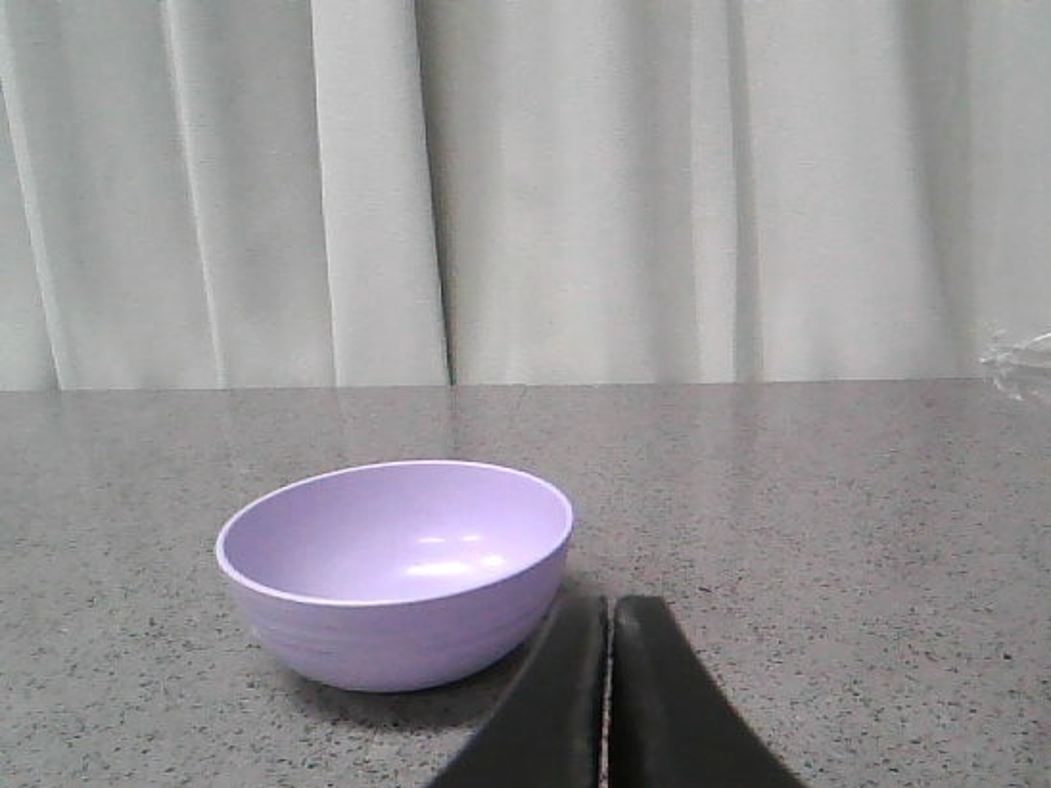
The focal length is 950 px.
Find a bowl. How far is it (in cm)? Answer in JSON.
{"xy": [397, 568], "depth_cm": 41.5}
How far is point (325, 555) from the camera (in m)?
0.405
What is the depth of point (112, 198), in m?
0.753
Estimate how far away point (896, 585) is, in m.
0.435
